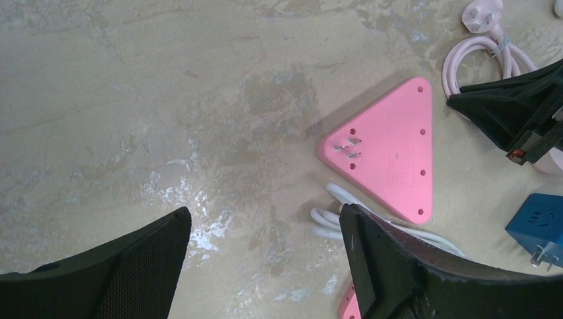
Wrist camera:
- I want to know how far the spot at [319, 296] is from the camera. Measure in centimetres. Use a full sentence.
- The estimated depth of the spot at [319, 296] from the camera is 30.8 centimetres.
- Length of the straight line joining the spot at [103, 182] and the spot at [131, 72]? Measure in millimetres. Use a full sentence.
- The direct distance between the spot at [103, 182] and the spot at [131, 72] works out to 111 millimetres.
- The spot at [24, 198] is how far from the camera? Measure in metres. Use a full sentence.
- The depth of the spot at [24, 198] is 0.265 metres.
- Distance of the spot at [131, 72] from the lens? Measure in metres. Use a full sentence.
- The depth of the spot at [131, 72] is 0.279 metres.
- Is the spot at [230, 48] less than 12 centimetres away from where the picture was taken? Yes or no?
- No.
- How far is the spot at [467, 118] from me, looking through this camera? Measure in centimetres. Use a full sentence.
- Relative to the camera, the spot at [467, 118] sits at a depth of 31.8 centimetres.
